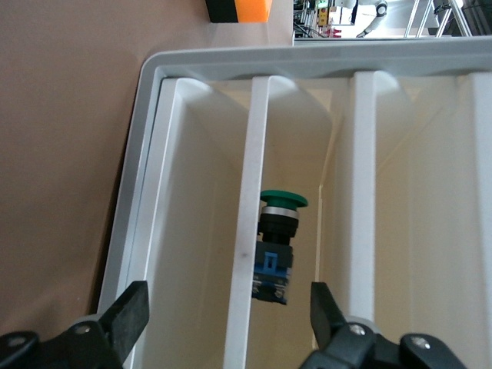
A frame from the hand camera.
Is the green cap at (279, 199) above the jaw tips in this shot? Yes.
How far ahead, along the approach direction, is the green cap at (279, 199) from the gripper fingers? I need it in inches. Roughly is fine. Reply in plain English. The forward distance from the fingertips along the gripper's axis to the green cap at (279, 199) is 2 in.
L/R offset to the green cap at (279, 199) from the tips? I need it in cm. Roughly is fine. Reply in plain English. Lining my fingers up with the green cap at (279, 199) takes a sideways move of 3 cm right.
